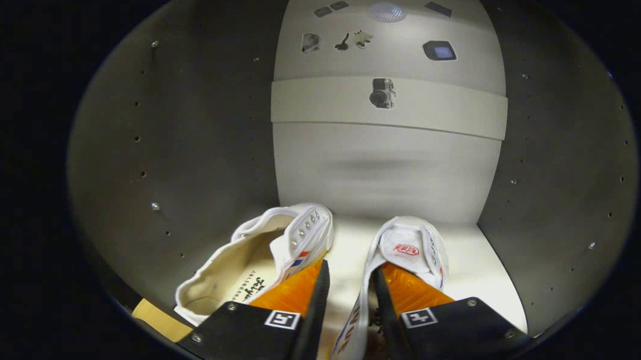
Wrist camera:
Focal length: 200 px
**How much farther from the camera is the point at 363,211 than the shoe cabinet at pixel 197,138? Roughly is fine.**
Around 12 centimeters

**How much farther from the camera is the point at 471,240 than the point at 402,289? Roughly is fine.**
Around 11 centimeters

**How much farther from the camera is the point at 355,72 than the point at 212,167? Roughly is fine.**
Around 3 centimeters

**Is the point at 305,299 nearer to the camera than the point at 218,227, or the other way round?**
The point at 305,299

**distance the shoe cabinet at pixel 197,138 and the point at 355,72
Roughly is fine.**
Around 21 centimeters

